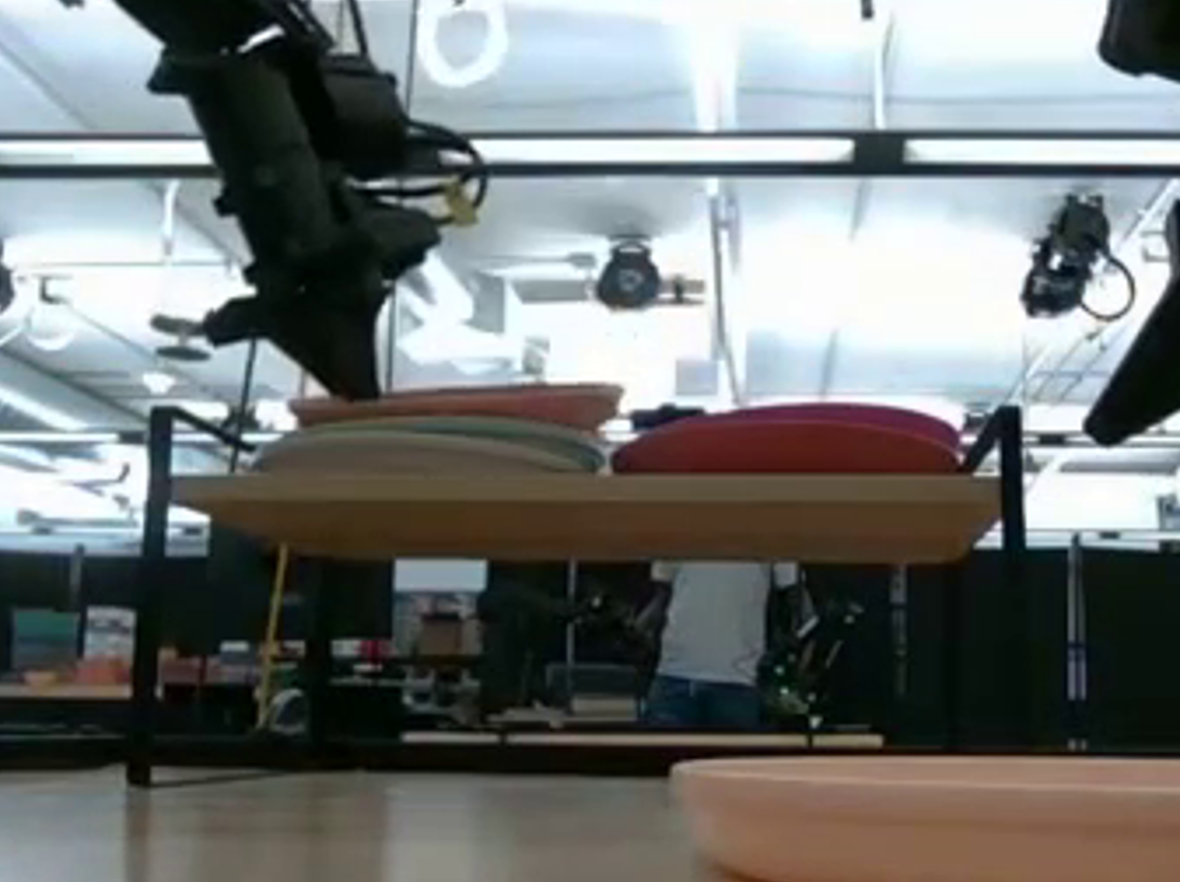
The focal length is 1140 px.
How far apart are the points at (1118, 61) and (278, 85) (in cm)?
51.4
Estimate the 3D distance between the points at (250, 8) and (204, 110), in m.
0.061
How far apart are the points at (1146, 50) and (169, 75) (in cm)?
53.7
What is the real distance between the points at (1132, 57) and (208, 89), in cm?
52.9
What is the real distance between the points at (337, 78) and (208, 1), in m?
0.093
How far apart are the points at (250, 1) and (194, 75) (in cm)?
5.1
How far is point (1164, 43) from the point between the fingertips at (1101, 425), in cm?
10.7
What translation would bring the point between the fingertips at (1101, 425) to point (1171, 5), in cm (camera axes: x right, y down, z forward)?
0.9, -10.4, -2.8
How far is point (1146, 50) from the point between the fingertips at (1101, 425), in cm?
10.9
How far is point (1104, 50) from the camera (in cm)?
33.1
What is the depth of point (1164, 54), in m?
0.325
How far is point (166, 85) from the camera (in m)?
0.630
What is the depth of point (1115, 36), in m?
0.333
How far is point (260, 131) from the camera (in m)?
0.646
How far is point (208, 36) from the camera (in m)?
0.644
